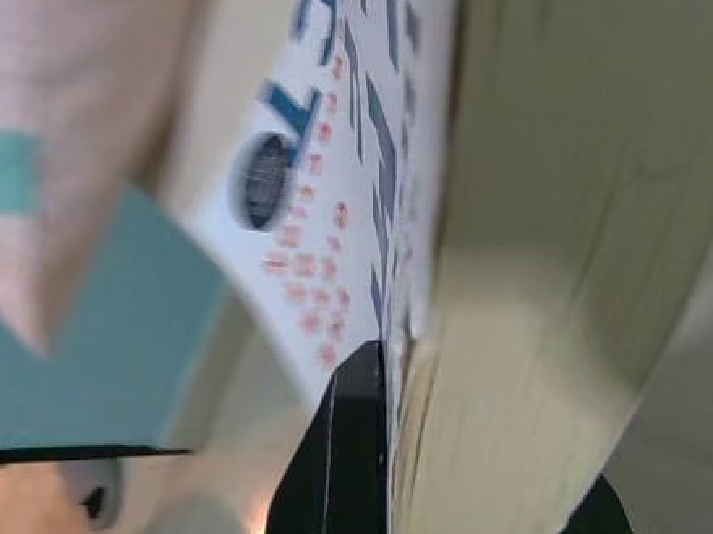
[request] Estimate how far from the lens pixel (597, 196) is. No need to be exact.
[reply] Maybe 5 centimetres.
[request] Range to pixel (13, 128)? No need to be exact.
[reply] The camera is 26 centimetres from pixel (13, 128).
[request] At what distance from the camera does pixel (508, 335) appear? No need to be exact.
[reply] I'd say 6 centimetres.
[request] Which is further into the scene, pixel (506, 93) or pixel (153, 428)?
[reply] Pixel (153, 428).
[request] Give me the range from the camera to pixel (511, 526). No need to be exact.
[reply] About 6 centimetres.
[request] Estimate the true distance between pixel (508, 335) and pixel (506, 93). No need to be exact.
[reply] Estimated: 2 centimetres.
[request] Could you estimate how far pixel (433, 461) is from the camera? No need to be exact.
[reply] 6 centimetres or so.
